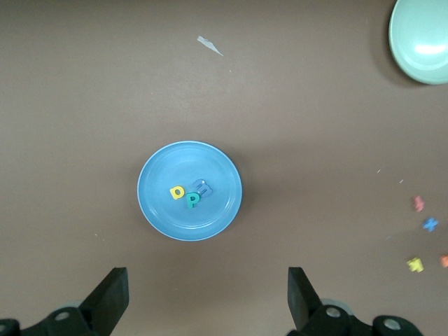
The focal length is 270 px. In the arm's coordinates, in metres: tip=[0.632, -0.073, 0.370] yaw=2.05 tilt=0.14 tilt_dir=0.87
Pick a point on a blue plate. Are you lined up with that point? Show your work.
Blue plate: at (192, 211)
Spot straight below the gripper: (210, 161)
Error right in the image ≈ -0.040 m
Error up in the image ≈ -0.100 m
Image right, in the arm's axes = (cos(yaw), sin(yaw)) = (cos(2.05), sin(2.05)) = (-0.461, 0.887)
Image up, in the arm's axes = (-sin(yaw), cos(yaw)) = (-0.887, -0.461)
Move = error right × image right + error up × image up = -0.040 × (-0.461, 0.887) + (-0.100) × (-0.887, -0.461) = (0.107, 0.011) m
New position = tip + move = (0.632, -0.073) + (0.107, 0.011) = (0.739, -0.062) m
Length of the move = √(0.107² + 0.011²) = 0.108 m
Lined up (within 0.02 m)? 0.108 ≥ 0.02, so no
